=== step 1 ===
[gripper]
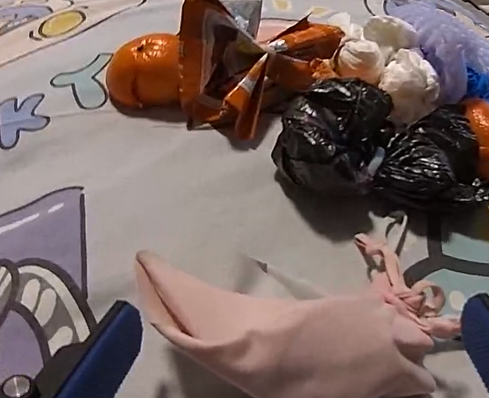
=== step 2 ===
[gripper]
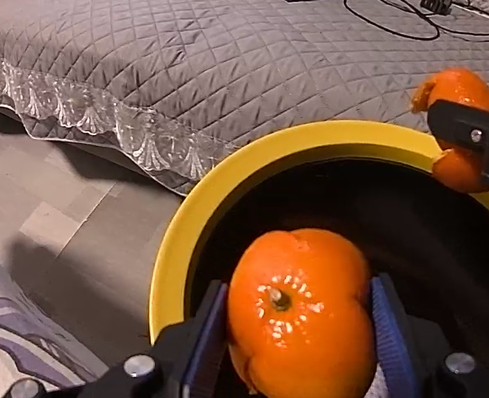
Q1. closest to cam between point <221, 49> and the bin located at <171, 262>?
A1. the bin located at <171, 262>

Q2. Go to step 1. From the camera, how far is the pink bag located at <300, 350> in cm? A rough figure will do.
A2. 11 cm

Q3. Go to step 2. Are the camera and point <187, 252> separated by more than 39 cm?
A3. no

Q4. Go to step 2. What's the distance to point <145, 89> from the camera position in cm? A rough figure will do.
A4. 58 cm

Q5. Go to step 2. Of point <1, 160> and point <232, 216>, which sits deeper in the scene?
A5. point <1, 160>

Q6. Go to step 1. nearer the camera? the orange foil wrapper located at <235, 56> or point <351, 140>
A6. point <351, 140>

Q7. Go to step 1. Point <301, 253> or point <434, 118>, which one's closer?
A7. point <301, 253>

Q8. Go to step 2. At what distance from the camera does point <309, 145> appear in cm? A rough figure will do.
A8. 27 cm

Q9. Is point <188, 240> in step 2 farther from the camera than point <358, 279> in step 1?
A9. yes

